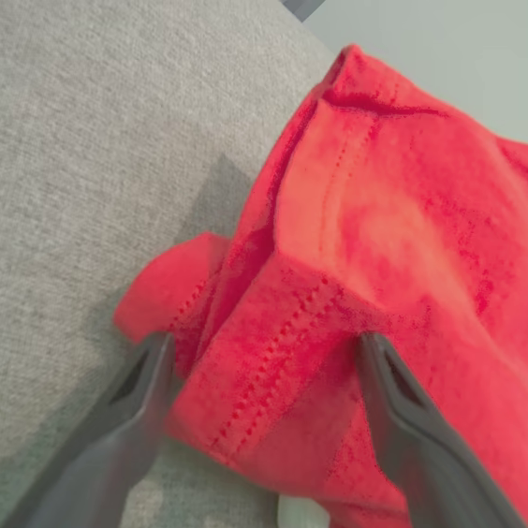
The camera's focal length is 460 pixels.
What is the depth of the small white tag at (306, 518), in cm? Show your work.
True span ≈ 1.5 cm
Opposite edges: (276, 513), (329, 522)
Span in the image = √((329 − 276)² + (522 − 513)²) = 54 px
Depth = focal length × true span ÷ span in the image = 460 × 1.5 ÷ 54 = 12.8 cm
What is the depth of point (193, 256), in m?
0.116
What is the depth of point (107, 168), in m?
0.129
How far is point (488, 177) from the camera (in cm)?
14.4
